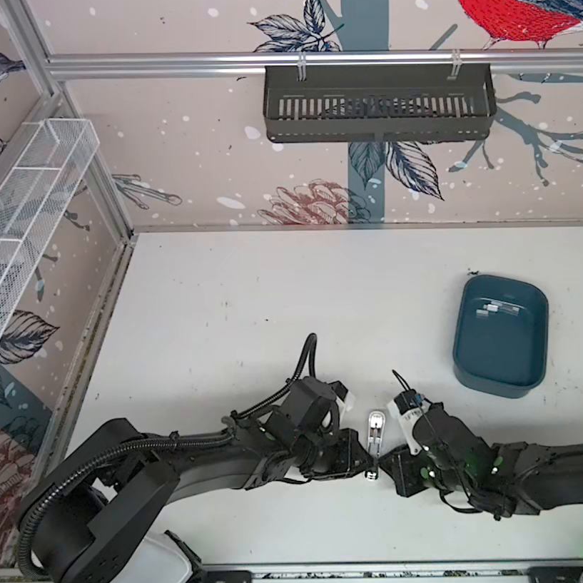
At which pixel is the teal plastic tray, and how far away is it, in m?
(501, 324), 1.060 m
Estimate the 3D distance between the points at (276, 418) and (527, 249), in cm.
74.9
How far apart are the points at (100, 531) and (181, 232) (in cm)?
89.6
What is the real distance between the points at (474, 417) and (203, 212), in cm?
77.5
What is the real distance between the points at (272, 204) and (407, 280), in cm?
37.1
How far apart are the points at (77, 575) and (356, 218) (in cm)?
95.7
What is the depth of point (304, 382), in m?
0.730
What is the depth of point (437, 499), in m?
0.844
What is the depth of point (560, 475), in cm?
57.0
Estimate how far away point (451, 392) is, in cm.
96.3
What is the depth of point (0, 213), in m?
0.795
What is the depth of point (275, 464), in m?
0.656
